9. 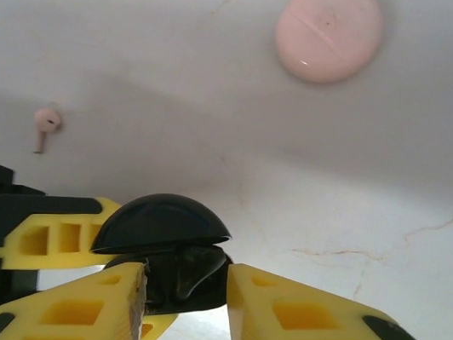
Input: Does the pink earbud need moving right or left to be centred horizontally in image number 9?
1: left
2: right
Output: 2
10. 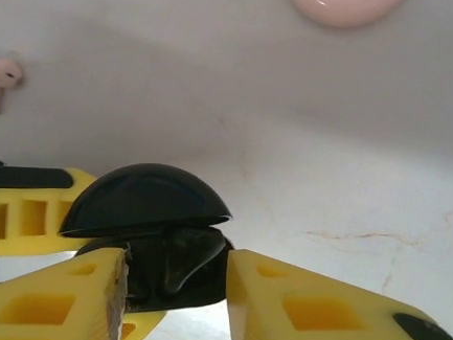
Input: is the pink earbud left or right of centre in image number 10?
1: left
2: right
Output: 1
